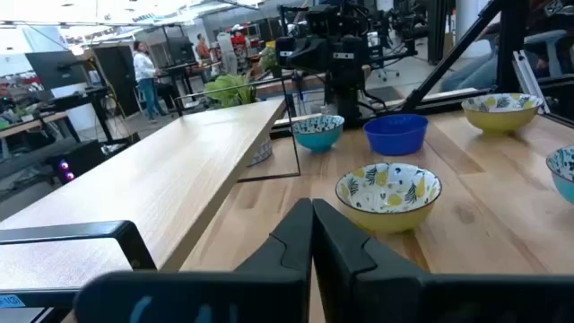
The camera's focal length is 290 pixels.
left or right for the floral patterned bowl at pixel <560, 158> -> right
What forward advance puts the fingertips level with the mini bowl at pixel <387, 193> (millimetres)? Number only. -> 258
How far do I shift left or right to line up with the mini bowl at pixel <387, 193> (millimetres)? -> right: 122
